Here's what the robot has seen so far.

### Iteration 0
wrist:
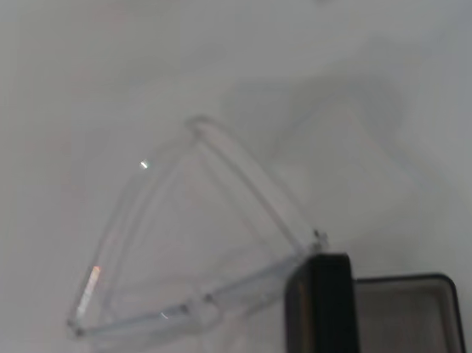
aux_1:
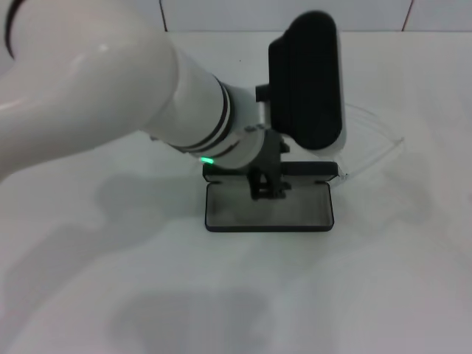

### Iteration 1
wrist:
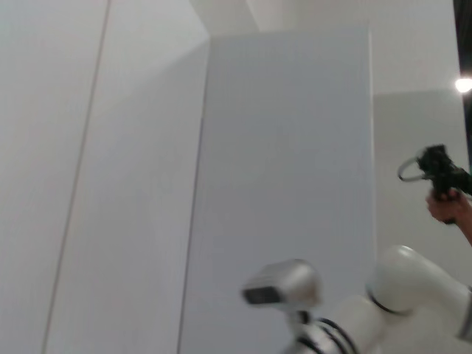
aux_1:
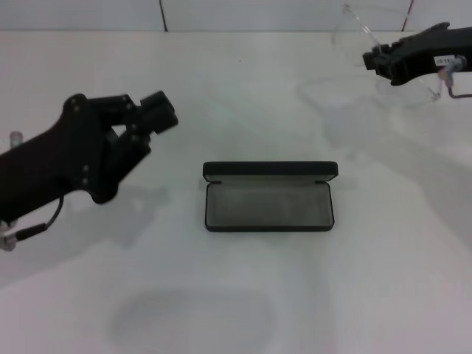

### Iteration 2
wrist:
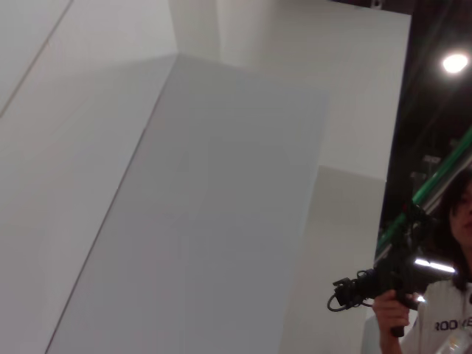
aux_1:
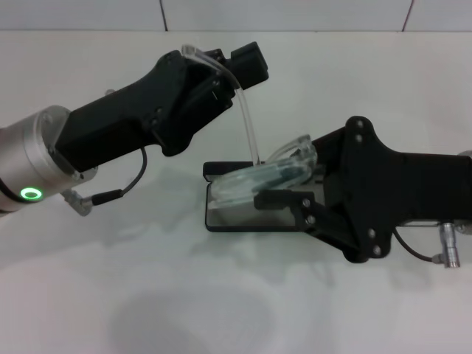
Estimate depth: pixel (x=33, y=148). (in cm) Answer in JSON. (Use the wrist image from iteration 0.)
{"answer_cm": 43.1}
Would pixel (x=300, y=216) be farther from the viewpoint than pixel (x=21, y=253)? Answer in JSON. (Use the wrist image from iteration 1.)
{"answer": true}
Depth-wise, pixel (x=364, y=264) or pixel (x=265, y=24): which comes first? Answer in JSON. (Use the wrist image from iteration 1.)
{"answer": "pixel (x=364, y=264)"}
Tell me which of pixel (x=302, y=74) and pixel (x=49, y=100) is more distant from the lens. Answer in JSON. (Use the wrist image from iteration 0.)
{"answer": "pixel (x=49, y=100)"}
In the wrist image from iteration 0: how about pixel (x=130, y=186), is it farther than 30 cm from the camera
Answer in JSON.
{"answer": true}
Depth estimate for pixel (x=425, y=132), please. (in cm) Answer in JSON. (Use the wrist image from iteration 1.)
{"answer_cm": 188.7}
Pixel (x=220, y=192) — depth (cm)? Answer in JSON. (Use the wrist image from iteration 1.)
{"answer_cm": 97.9}
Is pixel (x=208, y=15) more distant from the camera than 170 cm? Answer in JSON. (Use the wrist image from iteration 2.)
{"answer": false}
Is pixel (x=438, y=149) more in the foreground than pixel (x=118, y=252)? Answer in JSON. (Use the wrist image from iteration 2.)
{"answer": false}
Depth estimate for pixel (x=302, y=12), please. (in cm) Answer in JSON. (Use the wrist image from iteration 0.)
{"answer_cm": 38.4}
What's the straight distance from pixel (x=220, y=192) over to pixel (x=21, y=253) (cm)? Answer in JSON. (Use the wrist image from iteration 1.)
{"answer_cm": 50.1}
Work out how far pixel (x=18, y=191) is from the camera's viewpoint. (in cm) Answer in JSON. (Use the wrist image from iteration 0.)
{"answer_cm": 42.1}
